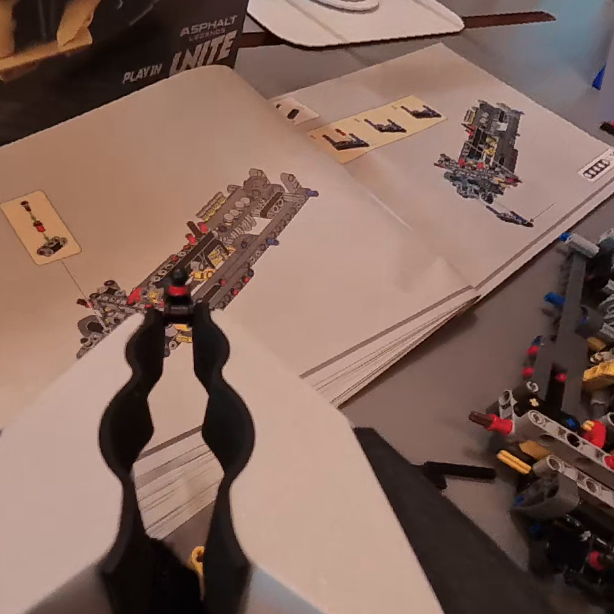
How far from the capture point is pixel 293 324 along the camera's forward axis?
0.851 ft

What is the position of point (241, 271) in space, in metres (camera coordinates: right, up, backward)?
(-0.036, 0.015, -0.270)

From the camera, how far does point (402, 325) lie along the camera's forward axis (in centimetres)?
27.8

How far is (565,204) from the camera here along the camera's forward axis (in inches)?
16.74

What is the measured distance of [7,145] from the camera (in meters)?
0.27

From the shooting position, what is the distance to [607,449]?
251 mm

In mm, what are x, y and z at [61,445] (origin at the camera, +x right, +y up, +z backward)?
(-42, -23, -83)

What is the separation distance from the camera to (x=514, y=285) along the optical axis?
13.73 inches

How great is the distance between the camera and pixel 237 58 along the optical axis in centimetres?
43.0

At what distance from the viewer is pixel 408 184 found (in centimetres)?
37.3

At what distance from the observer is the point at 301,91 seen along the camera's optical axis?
1.364 ft
